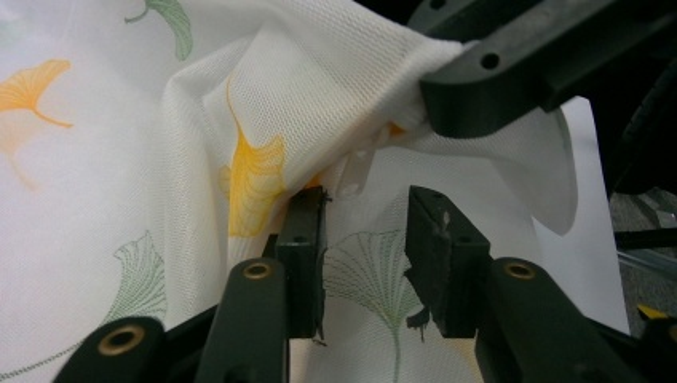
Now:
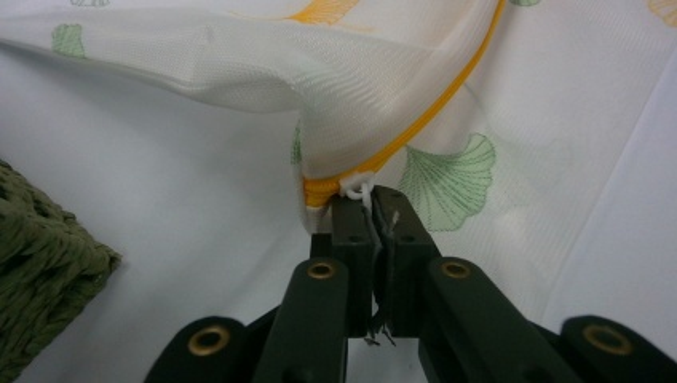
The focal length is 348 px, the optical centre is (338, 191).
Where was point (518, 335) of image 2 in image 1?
on the gripper
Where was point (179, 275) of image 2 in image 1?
out of view
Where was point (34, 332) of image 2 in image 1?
out of view
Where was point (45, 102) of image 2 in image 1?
out of view
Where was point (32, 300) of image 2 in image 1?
out of view
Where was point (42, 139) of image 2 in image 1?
out of view
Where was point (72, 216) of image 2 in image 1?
out of view
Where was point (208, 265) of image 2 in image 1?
out of view
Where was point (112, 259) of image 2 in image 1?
out of view
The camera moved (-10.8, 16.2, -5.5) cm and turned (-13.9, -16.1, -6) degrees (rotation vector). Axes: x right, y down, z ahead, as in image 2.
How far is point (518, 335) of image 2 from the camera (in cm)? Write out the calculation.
Same point in image 1: it moves with the camera, so can't triangulate
Depth ≈ 5.2 cm
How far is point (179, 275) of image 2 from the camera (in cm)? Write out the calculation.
Same point in image 1: out of view, so can't triangulate
Depth ≈ 11.2 cm
